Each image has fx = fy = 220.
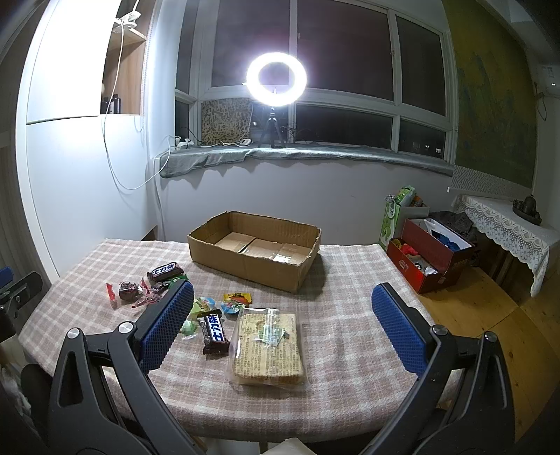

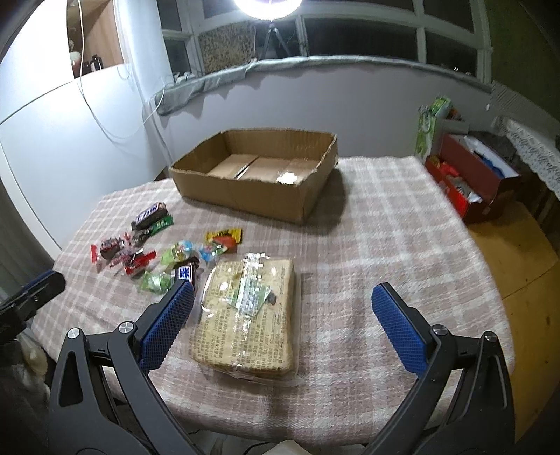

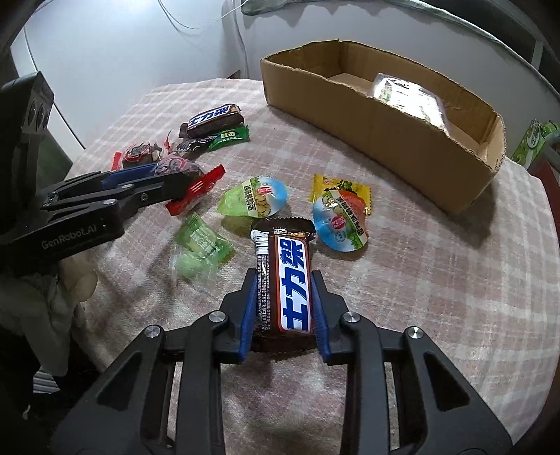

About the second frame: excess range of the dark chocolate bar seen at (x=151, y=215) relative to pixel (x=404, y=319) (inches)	9.9
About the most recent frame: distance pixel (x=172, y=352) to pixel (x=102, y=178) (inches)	6.1
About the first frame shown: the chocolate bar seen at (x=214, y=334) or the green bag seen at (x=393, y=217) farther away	green bag
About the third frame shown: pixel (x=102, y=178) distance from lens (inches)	5.2
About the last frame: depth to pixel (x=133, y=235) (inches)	6.3
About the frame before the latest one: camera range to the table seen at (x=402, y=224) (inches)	9.8
